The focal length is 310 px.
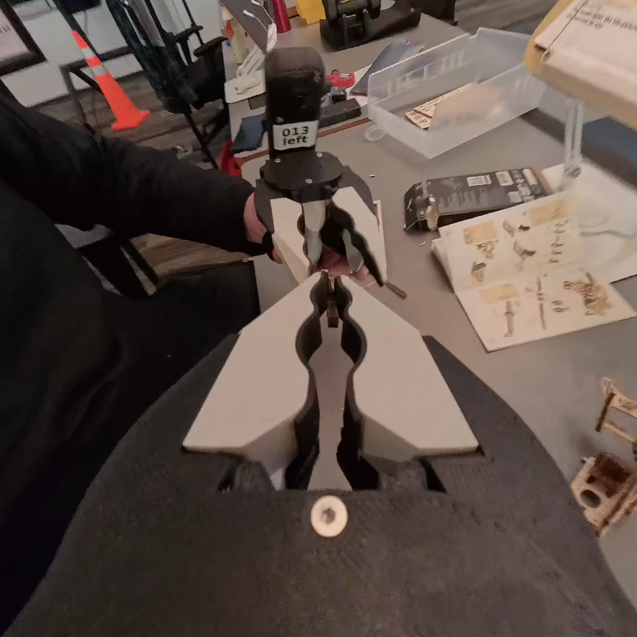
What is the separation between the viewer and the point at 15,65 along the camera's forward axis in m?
0.654

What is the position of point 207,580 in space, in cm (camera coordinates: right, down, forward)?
(-1.5, 3.6, 4.5)

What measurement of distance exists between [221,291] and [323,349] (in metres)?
0.203

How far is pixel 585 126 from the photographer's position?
51.4cm

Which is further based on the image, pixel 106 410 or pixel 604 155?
pixel 604 155

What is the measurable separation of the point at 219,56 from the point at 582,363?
228.4 centimetres

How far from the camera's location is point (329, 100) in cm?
79.7

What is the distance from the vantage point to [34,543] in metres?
0.240

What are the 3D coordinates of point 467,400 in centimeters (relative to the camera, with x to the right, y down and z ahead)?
(3.6, 1.9, 7.3)

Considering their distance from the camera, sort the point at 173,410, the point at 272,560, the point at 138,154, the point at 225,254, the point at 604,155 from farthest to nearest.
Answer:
the point at 225,254 > the point at 604,155 > the point at 138,154 > the point at 173,410 > the point at 272,560

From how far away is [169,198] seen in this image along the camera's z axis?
362mm

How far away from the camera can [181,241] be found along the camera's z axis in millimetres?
1760

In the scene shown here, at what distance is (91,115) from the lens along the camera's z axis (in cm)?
338.8

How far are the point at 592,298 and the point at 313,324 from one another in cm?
39.9

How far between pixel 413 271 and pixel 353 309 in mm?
348

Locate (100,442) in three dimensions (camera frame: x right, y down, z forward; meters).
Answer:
(-0.184, 0.103, 0.274)

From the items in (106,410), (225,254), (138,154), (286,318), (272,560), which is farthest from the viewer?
(225,254)

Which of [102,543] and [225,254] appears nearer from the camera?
[102,543]

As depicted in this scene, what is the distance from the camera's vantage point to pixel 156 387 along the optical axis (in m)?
0.329

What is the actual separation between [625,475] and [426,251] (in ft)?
1.024

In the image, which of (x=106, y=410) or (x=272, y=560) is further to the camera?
(x=106, y=410)

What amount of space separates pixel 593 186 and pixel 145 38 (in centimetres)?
194.8

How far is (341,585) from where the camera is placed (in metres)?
0.044
